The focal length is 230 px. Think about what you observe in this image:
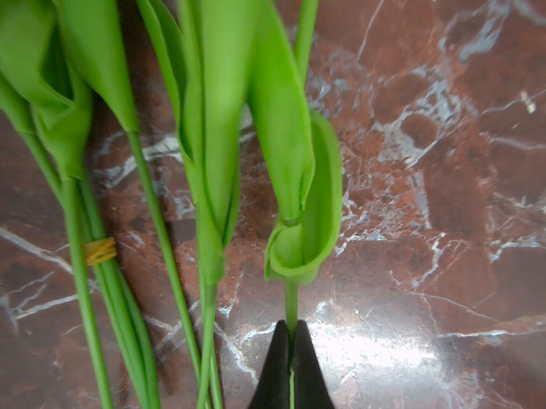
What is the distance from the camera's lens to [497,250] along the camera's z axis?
12.1 centimetres

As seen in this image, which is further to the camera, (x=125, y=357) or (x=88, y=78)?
(x=125, y=357)

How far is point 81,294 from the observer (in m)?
0.126

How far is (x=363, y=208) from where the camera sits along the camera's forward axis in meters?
0.125

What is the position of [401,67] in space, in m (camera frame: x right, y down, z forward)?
(0.068, -0.067, 0.115)

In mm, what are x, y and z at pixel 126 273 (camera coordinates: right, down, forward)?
(-83, 38, 141)

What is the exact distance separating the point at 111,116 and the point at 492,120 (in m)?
0.206

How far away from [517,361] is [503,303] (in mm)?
38

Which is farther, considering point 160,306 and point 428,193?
point 160,306

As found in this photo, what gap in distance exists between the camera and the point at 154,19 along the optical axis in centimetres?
11.2

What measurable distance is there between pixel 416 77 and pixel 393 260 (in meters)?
0.094

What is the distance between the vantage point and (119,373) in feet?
0.489

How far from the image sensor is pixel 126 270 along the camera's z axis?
5.54 inches

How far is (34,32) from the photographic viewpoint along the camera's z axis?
0.093 m

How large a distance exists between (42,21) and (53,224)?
9.5cm

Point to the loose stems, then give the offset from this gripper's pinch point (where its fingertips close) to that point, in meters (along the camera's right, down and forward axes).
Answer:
[112,283], offset (-0.093, -0.011, 0.037)

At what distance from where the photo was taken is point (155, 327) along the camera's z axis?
0.470 ft
